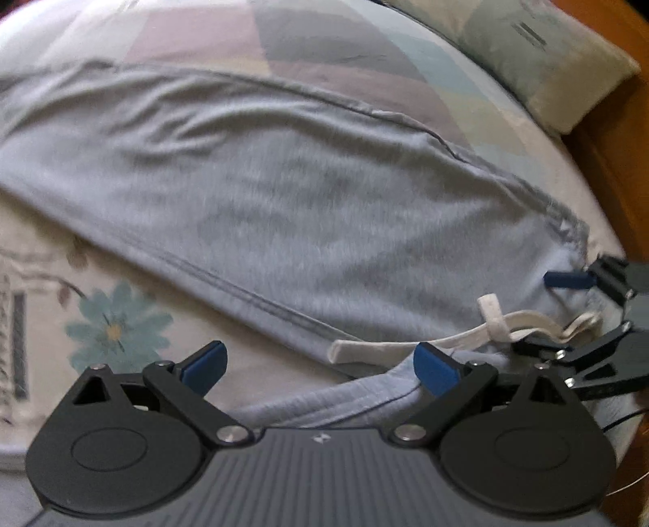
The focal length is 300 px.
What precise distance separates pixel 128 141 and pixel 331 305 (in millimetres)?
210

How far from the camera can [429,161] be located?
282 mm

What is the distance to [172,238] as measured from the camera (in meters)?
0.179

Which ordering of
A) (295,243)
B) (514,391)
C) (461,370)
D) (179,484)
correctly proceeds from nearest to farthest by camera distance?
(179,484)
(514,391)
(461,370)
(295,243)

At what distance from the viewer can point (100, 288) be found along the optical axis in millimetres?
154

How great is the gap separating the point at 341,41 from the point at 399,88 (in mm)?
130

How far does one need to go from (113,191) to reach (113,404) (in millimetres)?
179

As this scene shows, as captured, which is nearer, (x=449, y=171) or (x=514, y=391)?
(x=514, y=391)

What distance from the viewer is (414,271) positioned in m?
0.226

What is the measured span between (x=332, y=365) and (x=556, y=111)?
682 mm

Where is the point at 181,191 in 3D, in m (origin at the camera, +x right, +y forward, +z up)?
(-0.099, 0.193, 0.060)

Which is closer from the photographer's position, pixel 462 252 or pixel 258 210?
pixel 258 210

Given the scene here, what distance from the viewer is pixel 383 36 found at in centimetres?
42.0

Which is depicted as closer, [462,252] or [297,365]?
[297,365]

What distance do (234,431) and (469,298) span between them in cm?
22.4

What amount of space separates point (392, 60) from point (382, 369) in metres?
0.444

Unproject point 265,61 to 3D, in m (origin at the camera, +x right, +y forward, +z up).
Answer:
(-0.064, 0.282, 0.249)

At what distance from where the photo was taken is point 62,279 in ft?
0.479

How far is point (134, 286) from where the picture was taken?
0.163 meters

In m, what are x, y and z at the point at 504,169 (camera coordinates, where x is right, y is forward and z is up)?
(0.249, 0.343, 0.146)

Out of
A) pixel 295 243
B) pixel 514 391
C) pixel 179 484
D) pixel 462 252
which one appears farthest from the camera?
pixel 462 252

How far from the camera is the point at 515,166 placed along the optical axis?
1.193 feet

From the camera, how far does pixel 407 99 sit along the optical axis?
1.086ft
